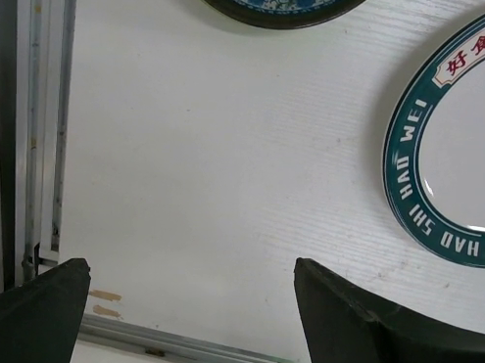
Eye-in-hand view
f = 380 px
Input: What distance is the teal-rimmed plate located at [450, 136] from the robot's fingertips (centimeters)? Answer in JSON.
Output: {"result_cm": 21.8}
